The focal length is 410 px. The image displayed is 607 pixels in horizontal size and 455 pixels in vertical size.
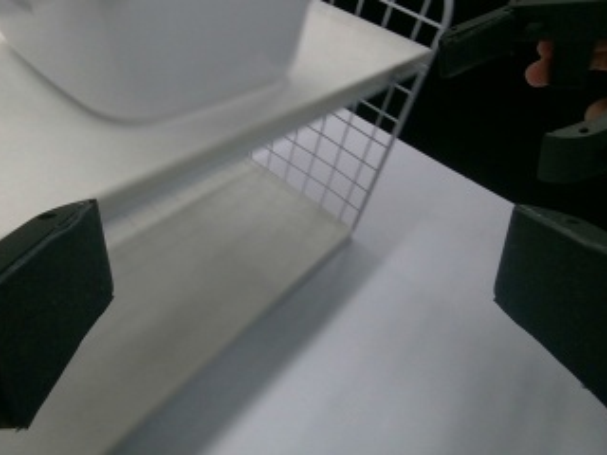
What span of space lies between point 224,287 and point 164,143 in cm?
20.9

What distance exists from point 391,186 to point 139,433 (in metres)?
0.390

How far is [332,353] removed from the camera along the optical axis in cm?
33.7

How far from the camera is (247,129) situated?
0.588ft

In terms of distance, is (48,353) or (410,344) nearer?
(48,353)

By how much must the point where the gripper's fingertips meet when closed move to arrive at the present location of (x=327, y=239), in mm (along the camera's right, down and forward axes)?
(21, 10, 305)

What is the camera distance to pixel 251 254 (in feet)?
1.258

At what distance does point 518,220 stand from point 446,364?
11.89 inches

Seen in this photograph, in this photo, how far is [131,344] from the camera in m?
0.294

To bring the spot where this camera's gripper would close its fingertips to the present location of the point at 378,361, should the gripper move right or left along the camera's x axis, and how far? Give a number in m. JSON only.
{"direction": "right", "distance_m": 0.059}

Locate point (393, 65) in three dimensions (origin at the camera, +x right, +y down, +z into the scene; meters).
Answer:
(0.057, -0.104, 0.267)

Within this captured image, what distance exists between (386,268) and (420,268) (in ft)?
0.126

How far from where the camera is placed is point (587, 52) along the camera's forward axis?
0.241m

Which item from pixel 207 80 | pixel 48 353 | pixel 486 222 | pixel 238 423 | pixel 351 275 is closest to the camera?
pixel 48 353

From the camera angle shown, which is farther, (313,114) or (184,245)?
(184,245)

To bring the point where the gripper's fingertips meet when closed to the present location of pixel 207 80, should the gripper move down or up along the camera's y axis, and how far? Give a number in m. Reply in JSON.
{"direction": "up", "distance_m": 0.065}

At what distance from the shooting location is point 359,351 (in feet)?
1.133

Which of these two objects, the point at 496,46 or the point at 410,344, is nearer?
the point at 496,46

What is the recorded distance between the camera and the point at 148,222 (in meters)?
0.382

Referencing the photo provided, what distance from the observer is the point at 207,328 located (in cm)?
31.8

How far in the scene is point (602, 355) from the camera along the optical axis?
0.240ft

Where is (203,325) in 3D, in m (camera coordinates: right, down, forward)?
(-0.079, 0.077, 0.320)

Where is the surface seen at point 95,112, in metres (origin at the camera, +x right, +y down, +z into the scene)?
(-0.086, -0.048, 0.164)

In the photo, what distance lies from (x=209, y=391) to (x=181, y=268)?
111mm

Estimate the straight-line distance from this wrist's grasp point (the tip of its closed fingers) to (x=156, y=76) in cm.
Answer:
9.3

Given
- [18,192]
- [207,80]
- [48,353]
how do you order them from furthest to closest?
[207,80] → [18,192] → [48,353]

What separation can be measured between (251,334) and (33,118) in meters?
0.228
